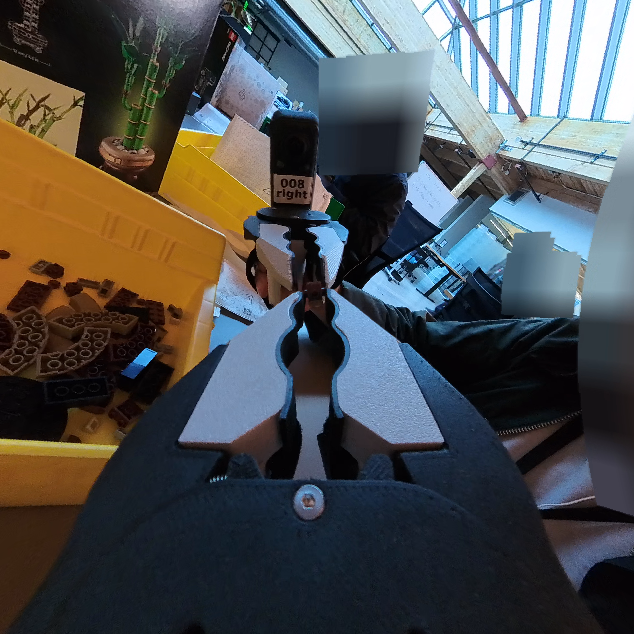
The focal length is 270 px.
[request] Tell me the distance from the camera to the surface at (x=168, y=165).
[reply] 40.1 cm
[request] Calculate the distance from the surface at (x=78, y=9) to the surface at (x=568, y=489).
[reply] 63.5 cm
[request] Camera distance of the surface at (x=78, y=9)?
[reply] 20.9 cm
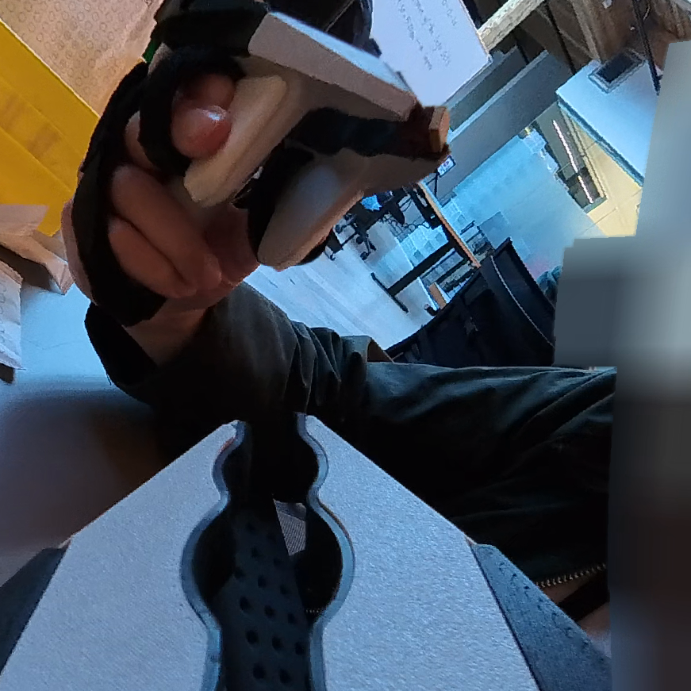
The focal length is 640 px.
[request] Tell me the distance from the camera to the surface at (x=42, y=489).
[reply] 31.6 cm
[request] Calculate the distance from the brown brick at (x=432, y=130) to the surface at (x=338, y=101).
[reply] 3.0 cm
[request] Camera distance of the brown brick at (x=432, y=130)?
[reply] 19.4 cm
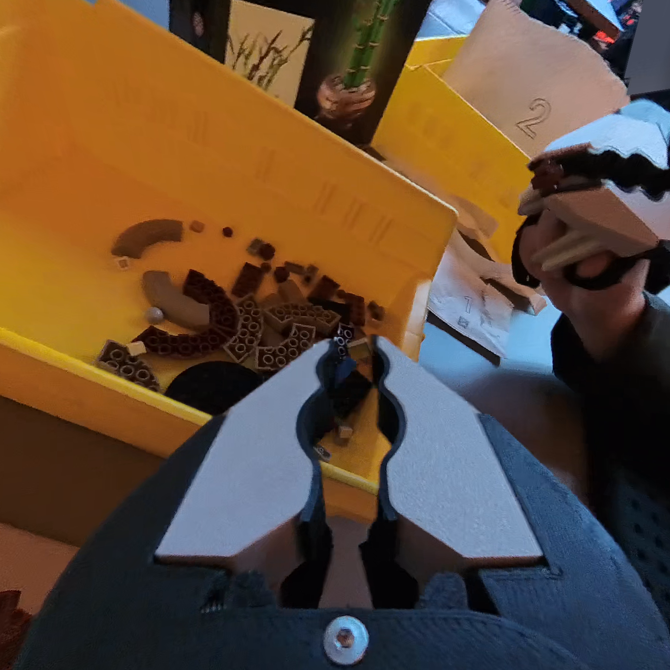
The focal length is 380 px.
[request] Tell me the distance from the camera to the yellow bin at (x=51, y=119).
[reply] 27.9 cm
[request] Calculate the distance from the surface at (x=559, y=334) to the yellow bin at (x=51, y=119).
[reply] 43.5 cm
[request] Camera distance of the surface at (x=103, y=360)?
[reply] 22.0 cm
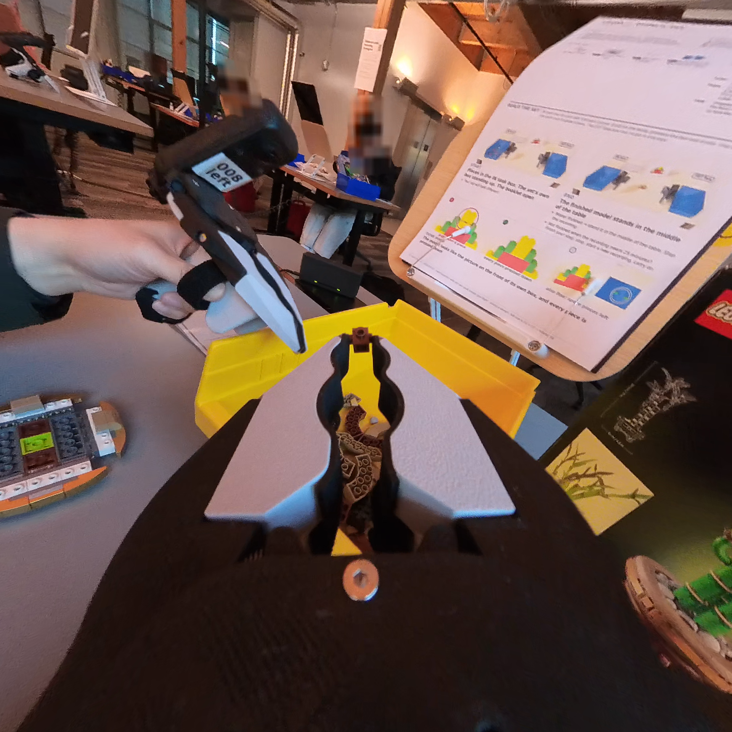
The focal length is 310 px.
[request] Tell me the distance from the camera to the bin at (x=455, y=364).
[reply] 40.9 cm
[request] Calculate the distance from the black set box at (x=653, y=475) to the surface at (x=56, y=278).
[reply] 45.4 cm
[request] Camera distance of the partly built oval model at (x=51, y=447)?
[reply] 22.7 cm
